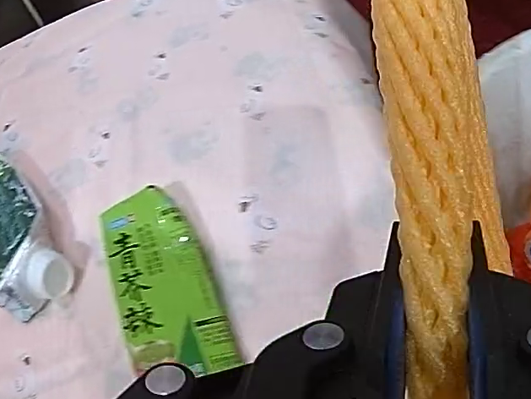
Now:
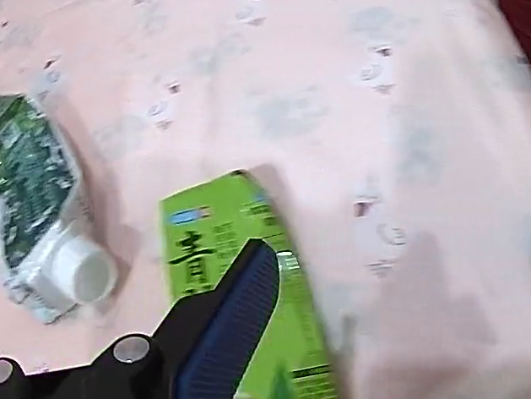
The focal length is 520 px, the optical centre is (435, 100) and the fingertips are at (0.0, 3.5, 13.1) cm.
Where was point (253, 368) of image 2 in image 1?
[169, 322]
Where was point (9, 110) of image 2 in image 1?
out of view
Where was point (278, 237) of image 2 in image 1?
[182, 230]
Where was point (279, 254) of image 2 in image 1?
[184, 241]
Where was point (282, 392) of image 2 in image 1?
[190, 337]
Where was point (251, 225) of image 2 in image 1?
[163, 223]
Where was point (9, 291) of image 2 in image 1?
out of view
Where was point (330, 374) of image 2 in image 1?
[224, 322]
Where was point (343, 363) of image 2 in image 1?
[234, 315]
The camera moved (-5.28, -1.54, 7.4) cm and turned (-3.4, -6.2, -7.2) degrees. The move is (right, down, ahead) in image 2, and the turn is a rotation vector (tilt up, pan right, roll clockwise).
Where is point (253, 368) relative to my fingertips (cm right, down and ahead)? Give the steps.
Match in image 1: (169, 322)
Lens distortion: large, but it has little effect on this depth
With the camera's turn undone = (169, 322) rotated by (3.4, 6.2, 7.2) degrees = (219, 248)
Disparity in y = 248 - 368 = -120 px
Pixels from centre = 248 - 100 = 148 px
Depth = (focal length * move down - pixels from centre * move ahead) / disparity = (520 * (-1.54) - 148 * 7.4) / (-120) = (-800.8 - 1095.2) / (-120) = -1896 / (-120) = 15.8 cm
Right of the camera ≈ -6.4 cm
Down from the camera ≈ 9.5 cm
Offset = (right, down, depth) - fingertips = (-6.4, 9.5, 15.8) - (0.0, 3.5, 13.1) = (-6.4, 6.0, 2.7) cm
Between the fingers? no
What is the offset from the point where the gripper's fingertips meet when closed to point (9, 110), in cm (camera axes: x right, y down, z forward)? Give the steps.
Match in image 1: out of view, so can't triangulate
Depth by eye ≈ 21.7 cm
Right of the camera ≈ -23.7 cm
Down from the camera ≈ 0.6 cm
Offset = (right, down, depth) - fingertips = (-23.7, 0.6, 21.7) - (0.0, 3.5, 13.1) = (-23.7, -2.9, 8.6) cm
Between the fingers? no
